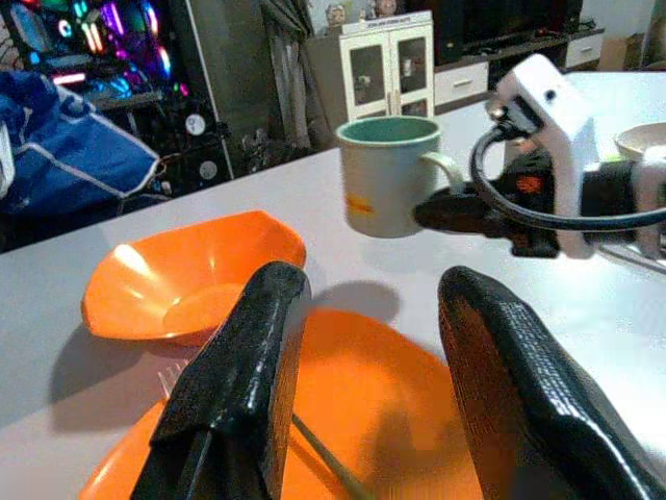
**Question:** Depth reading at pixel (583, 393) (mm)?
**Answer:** approx. 59 mm

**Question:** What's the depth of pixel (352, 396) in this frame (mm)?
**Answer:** approx. 273 mm

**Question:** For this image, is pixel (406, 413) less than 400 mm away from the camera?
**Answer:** yes

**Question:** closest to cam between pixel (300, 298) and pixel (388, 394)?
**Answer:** pixel (300, 298)

